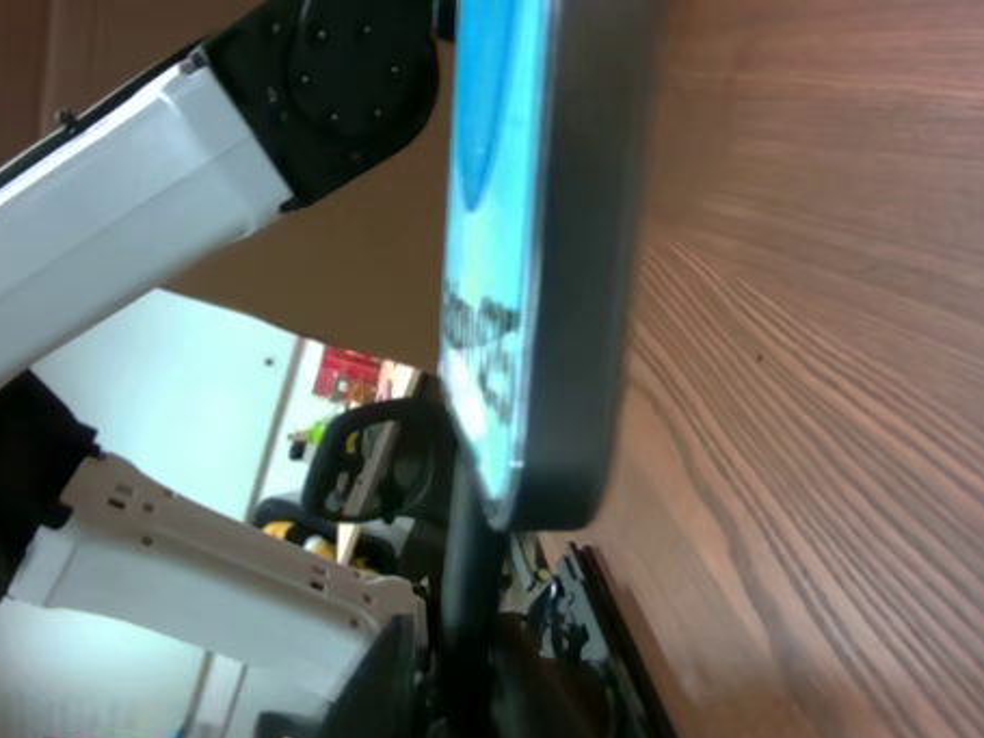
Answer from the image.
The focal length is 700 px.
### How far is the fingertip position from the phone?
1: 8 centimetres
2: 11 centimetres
1

